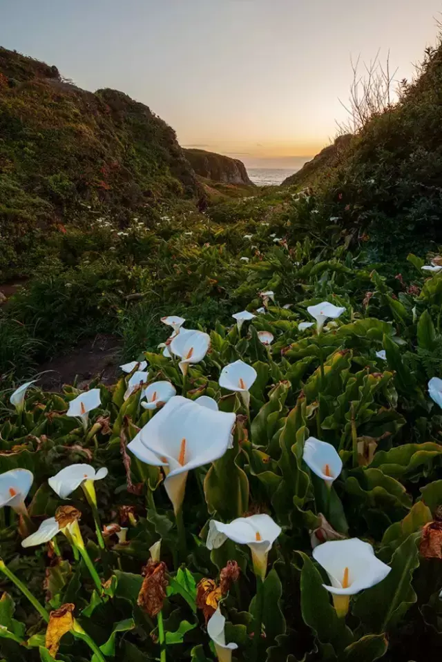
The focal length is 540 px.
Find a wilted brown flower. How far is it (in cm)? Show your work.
Position in the image: (215, 591)
Edge pixels: (200, 609), (236, 562)
Size in the image = √((236 − 200)² + (609 − 562)²) = 59 px
Physical size ≈ 8.0 cm
Distance from the camera = focal length × physical size ÷ size in the image = 540 × 8.0 ÷ 59 = 73.2 cm
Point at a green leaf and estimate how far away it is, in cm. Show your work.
Position in the image: (391, 591)
Edge pixels: (369, 629), (420, 534)
Size in the image = √((420 − 369)² + (629 − 534)²) = 108 px
Physical size ≈ 15.8 cm
Distance from the camera = focal length × physical size ÷ size in the image = 540 × 15.8 ÷ 108 = 79.0 cm
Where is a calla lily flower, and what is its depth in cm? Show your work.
Position in the image: (183, 441)
Edge pixels: (157, 466), (226, 412)
Size in the image = √((226 − 157)² + (466 − 412)²) = 88 px
Physical size ≈ 12.3 cm
Distance from the camera = focal length × physical size ÷ size in the image = 540 × 12.3 ÷ 88 = 75.5 cm
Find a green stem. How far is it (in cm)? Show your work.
Position in the image: (354, 438)
Edge pixels: (352, 404), (356, 466)
Size in the image = √((356 − 352)² + (466 − 404)²) = 62 px
Physical size ≈ 12.8 cm
Distance from the camera = focal length × physical size ÷ size in the image = 540 × 12.8 ÷ 62 = 111.5 cm
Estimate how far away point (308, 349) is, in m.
1.585
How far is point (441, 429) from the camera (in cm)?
127.4
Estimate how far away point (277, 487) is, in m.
1.019
